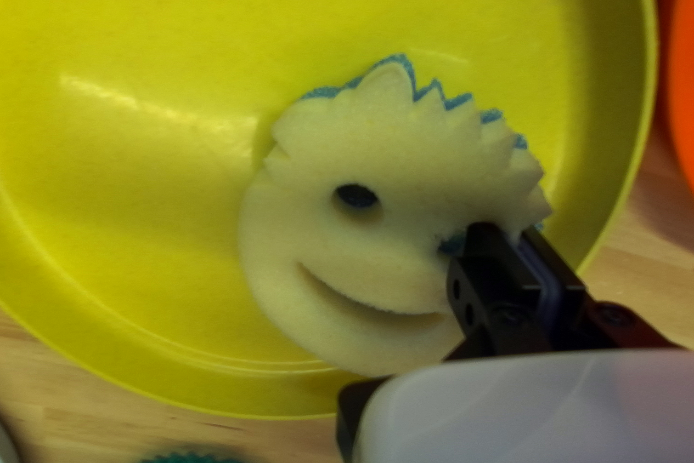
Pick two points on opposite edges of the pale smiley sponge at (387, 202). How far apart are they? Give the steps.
Real span ≈ 10.1 cm
Edge pixels: (292, 339), (465, 93)
Span in pixels = √((465 − 292)² + (339 − 93)²) = 301 px
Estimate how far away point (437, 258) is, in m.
0.15
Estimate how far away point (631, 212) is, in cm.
20.8
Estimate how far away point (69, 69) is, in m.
0.17
